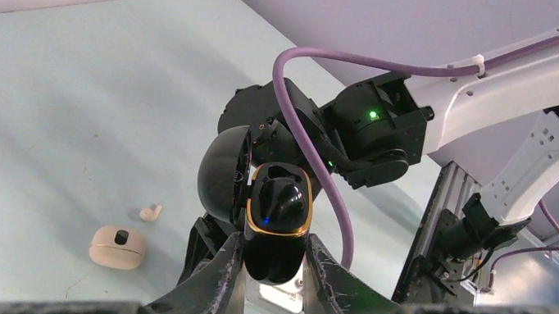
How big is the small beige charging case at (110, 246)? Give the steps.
Actual size: about 5.3 cm
Edge pixels: (91, 243), (144, 252)
Apparent size = sqrt((144 - 91)^2 + (252 - 243)^2) = 54 px
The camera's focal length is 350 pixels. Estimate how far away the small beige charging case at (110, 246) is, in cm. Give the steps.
Depth = focal length * actual size / apparent size = 350 * 5.3 / 54 = 34.4 cm
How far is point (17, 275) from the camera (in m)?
0.33
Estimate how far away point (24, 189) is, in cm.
37.8
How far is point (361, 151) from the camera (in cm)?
29.3
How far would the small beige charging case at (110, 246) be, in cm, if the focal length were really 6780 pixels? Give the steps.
Depth = focal length * actual size / apparent size = 6780 * 5.3 / 54 = 665.4 cm
